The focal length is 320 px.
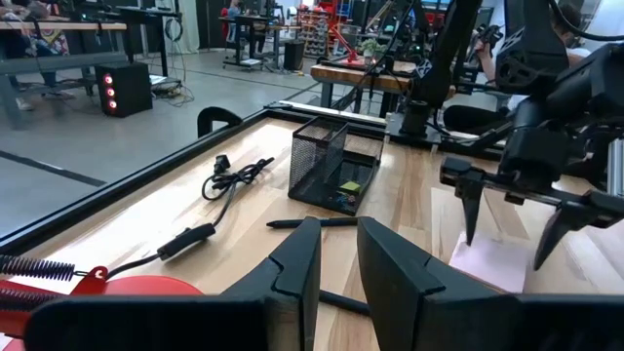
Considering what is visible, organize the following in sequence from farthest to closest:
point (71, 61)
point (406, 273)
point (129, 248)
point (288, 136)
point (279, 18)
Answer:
1. point (279, 18)
2. point (71, 61)
3. point (288, 136)
4. point (129, 248)
5. point (406, 273)

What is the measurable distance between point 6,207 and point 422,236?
215.0 cm

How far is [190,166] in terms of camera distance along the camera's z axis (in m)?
0.522

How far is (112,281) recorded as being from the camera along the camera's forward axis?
27.6 centimetres

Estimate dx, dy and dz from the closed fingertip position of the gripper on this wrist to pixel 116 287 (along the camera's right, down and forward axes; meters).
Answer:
(-0.182, 0.075, 0.161)

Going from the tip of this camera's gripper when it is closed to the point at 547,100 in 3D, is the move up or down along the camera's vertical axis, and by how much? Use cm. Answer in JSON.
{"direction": "up", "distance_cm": 11.1}

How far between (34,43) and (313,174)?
3.399 metres

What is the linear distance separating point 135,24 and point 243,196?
3.572 meters

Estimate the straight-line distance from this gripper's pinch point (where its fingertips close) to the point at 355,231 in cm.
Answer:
29.4

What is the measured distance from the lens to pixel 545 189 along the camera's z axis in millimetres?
339

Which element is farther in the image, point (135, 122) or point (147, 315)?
point (135, 122)

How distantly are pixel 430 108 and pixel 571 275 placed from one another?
0.432 meters

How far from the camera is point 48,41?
9.039ft

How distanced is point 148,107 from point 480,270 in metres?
3.577

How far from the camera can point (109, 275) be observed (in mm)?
293

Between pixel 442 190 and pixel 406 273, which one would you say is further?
pixel 442 190

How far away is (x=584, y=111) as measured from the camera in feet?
1.126

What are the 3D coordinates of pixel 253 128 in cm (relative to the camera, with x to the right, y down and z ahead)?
(-13.9, -11.5, 71.7)

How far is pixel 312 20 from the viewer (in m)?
4.233

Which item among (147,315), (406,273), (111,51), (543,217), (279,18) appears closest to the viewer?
(147,315)

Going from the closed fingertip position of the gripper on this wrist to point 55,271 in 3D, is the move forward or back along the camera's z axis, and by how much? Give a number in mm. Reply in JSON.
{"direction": "forward", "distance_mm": 145}

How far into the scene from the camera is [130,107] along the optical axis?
10.053 feet

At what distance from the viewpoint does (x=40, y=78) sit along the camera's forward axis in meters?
3.249

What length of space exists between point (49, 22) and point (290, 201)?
116.63 inches

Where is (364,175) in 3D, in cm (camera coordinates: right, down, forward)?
(8.4, -0.5, 53.8)

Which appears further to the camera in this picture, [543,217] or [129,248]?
[543,217]

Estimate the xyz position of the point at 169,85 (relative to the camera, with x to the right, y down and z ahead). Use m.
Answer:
(-1.664, -1.071, 3.595)
